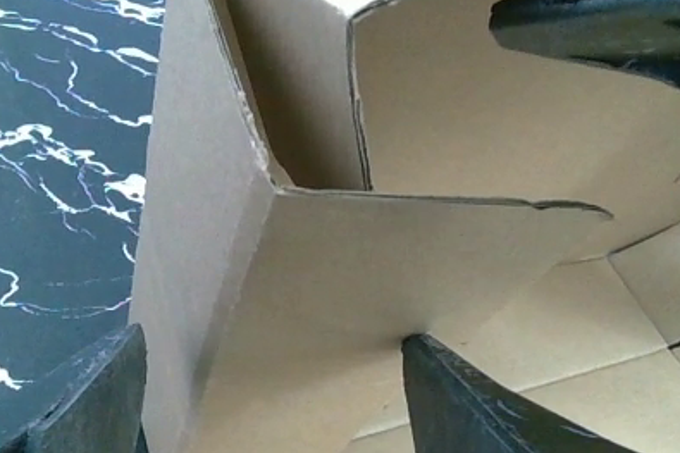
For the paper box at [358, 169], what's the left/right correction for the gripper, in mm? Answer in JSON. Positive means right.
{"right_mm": 14}
